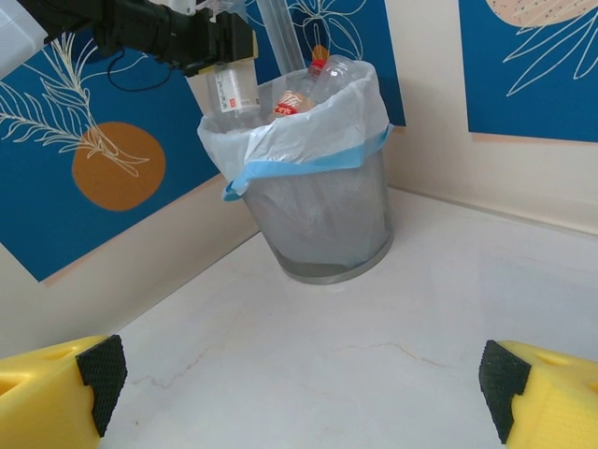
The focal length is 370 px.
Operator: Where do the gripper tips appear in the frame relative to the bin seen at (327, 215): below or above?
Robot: below
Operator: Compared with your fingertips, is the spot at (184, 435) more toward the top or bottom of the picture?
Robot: bottom
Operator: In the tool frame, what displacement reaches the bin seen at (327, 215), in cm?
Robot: right by 3.7 cm; down by 14.6 cm; forward by 39.2 cm
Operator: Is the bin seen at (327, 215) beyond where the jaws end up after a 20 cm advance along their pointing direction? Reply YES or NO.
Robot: YES
